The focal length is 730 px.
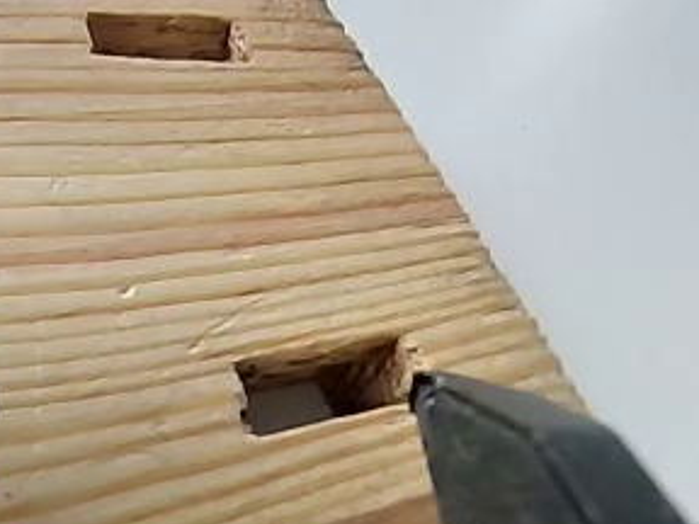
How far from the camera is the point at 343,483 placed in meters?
0.12

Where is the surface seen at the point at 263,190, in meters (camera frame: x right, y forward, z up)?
(-0.018, 0.150, 0.014)

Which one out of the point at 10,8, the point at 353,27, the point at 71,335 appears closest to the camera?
the point at 71,335

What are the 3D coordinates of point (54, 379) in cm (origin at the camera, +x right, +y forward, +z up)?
(-4.5, 10.7, -1.8)

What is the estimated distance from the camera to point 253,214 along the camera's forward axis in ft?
0.47

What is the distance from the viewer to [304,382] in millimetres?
137

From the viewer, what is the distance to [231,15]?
0.585ft

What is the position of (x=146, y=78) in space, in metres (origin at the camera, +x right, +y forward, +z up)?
(-0.042, 0.155, 0.038)

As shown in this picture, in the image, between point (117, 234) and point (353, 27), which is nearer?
point (117, 234)

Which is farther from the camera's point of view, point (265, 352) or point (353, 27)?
point (353, 27)

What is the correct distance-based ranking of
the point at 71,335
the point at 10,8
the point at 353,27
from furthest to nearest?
the point at 353,27 > the point at 10,8 > the point at 71,335

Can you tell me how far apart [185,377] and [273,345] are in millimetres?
18

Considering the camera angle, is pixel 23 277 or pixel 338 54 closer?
pixel 23 277

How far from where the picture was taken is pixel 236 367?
12.4cm

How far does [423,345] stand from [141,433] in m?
0.06

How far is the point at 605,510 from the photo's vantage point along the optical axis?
6.4 centimetres

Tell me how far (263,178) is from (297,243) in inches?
0.66

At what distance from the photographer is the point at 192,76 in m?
0.16

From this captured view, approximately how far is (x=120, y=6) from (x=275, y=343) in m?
0.09

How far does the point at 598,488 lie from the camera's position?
6.6cm

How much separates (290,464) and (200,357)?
0.02 m

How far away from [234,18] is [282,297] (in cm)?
7.8

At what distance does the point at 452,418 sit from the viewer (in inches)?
3.52
